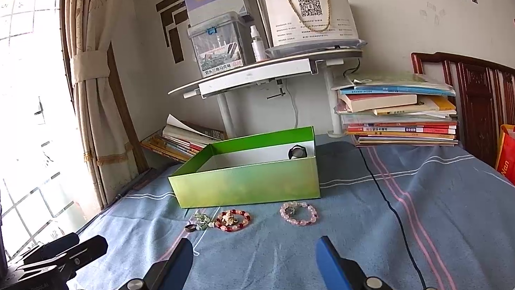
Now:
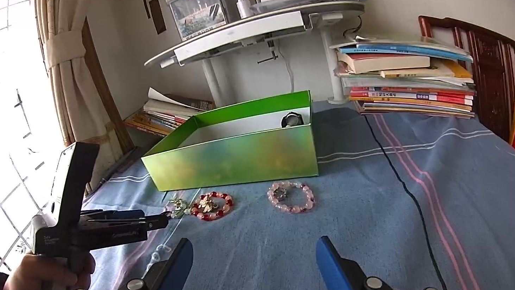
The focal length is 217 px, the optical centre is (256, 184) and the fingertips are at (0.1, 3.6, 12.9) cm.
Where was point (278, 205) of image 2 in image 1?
[289, 219]
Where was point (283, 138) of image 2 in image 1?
[291, 168]
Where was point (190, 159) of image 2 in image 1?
[211, 182]
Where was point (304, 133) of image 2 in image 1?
[308, 164]
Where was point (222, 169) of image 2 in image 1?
[239, 191]
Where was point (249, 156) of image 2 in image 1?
[261, 182]
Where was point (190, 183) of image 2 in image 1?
[211, 202]
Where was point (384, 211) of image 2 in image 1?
[371, 223]
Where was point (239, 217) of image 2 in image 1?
[257, 229]
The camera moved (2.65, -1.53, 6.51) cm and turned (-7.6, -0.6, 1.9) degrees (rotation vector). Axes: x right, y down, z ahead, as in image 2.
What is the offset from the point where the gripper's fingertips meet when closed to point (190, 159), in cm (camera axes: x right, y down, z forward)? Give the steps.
Same point in image 1: (211, 182)
Lens distortion: too large to triangulate
Depth by eye: about 30.4 cm
Right of the camera: about -9.5 cm
Down from the camera: about -3.7 cm
Offset = (right, down, depth) - fingertips = (-9.5, -3.7, 30.4) - (0.1, 3.6, 12.9) = (-9.6, -7.3, 17.5) cm
Would closing now pinch that exact spot? no
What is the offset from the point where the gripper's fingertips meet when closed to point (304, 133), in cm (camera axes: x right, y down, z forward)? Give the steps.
Same point in image 1: (308, 164)
Lens distortion: small
Corrected for the turn = (308, 164) rotated by (7.6, 0.6, -1.9) degrees = (310, 133)
Disparity in x = 310 - 304 = 6 px, too small to triangulate
Depth by eye: about 24.6 cm
Right of the camera: about 5.7 cm
Down from the camera: about -6.1 cm
Offset = (right, down, depth) - fingertips = (5.7, -6.1, 24.6) - (0.1, 3.6, 12.9) = (5.6, -9.7, 11.7) cm
Would closing now pinch that exact spot? no
